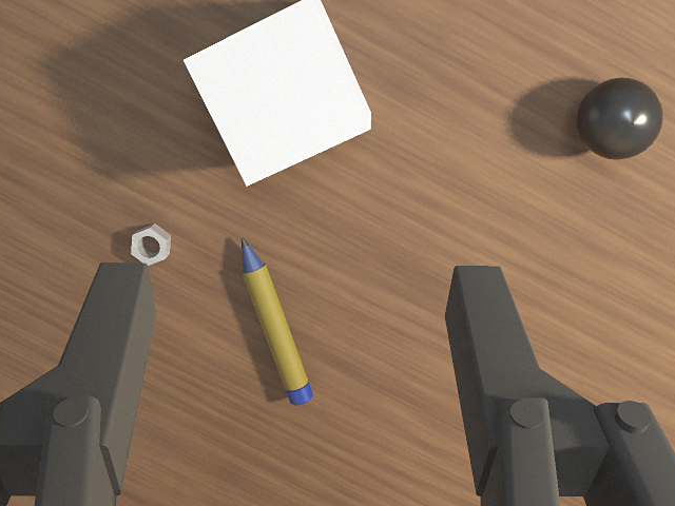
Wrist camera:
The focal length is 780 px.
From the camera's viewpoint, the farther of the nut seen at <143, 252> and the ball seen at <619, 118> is the nut.
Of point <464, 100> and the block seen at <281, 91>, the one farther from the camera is point <464, 100>.
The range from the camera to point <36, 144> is forty-two centimetres.
